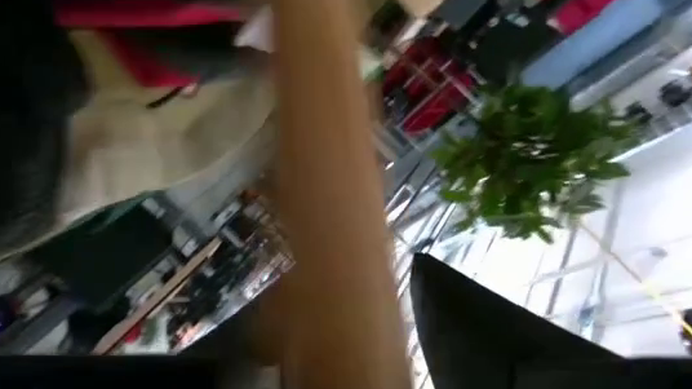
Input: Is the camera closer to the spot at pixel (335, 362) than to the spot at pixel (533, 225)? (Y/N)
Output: Y
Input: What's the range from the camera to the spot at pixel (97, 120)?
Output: Approx. 5.2in
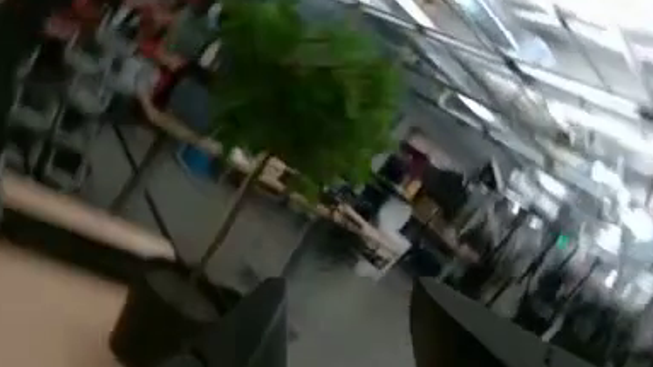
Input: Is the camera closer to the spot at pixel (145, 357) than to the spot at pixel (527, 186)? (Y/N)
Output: Y
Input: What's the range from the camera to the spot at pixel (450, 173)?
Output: Approx. 201.3in
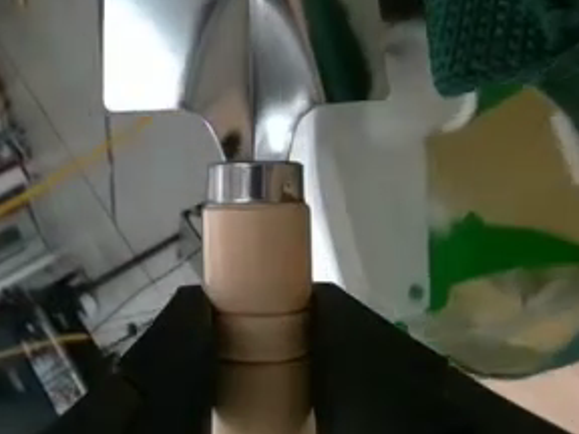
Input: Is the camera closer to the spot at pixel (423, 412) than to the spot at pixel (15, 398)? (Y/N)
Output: Y
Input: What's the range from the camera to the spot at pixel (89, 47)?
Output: Approx. 139.7in
